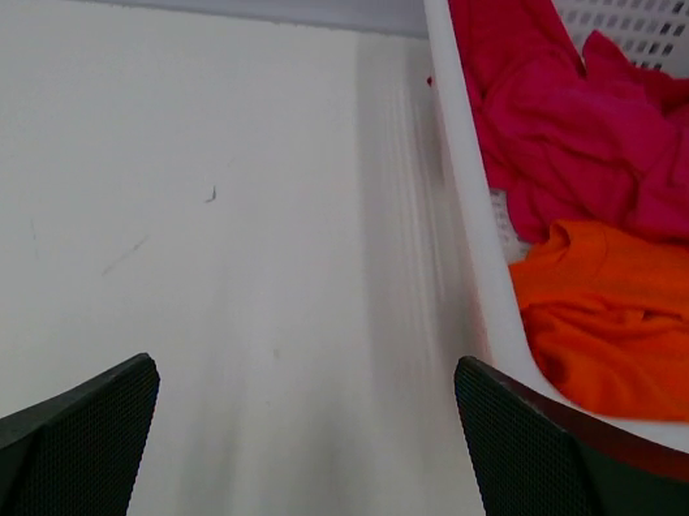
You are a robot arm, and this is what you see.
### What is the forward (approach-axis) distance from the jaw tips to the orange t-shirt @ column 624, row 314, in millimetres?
Around 60 millimetres to go.

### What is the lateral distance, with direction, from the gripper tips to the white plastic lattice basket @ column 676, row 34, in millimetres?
Should be 267 millimetres right.

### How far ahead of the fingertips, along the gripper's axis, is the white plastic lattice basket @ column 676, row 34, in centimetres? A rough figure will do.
Around 31 centimetres to go.

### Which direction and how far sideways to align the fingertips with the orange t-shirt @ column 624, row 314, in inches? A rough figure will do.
From here, 6 inches right.

